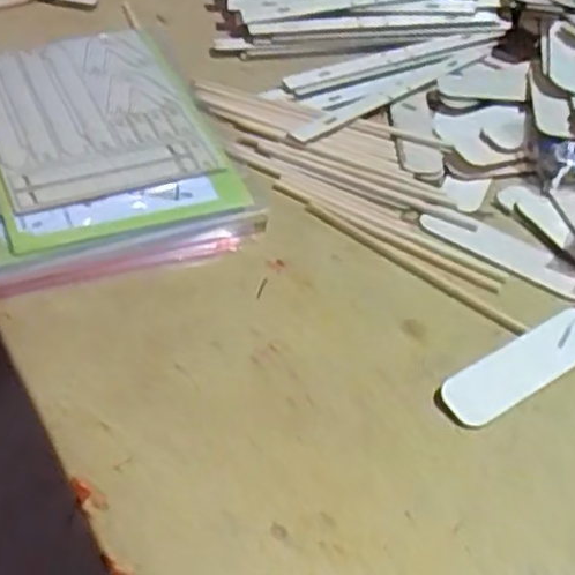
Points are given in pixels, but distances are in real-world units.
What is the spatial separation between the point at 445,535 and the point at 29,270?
0.808 ft

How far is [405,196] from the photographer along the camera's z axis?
0.495m

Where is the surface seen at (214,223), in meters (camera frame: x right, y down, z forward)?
(-0.042, -0.037, 0.459)

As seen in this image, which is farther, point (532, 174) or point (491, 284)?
point (532, 174)

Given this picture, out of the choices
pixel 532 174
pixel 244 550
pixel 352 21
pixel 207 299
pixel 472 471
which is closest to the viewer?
pixel 244 550

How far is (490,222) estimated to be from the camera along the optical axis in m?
0.490

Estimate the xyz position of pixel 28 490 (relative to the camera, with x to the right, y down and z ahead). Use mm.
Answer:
(-359, 280, 1106)

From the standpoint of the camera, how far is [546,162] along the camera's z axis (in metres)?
0.510

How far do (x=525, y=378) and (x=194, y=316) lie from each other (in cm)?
17.0

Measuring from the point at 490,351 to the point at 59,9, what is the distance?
1.478 feet

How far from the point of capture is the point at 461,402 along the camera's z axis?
38.7 cm

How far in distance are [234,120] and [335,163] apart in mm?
79

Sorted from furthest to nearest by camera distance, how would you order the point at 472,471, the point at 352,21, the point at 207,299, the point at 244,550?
1. the point at 352,21
2. the point at 207,299
3. the point at 472,471
4. the point at 244,550

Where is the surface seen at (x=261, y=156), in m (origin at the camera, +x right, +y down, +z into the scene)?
(-0.017, -0.085, 0.515)

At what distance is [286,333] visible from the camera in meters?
0.418

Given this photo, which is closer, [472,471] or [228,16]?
[472,471]

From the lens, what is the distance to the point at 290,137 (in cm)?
52.1

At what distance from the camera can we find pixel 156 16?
64.2 cm

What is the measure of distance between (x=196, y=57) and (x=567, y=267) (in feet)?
1.030

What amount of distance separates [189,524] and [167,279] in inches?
5.69

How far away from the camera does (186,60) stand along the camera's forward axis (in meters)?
0.595

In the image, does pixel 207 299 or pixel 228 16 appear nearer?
pixel 207 299

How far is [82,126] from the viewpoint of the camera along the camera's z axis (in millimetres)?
499
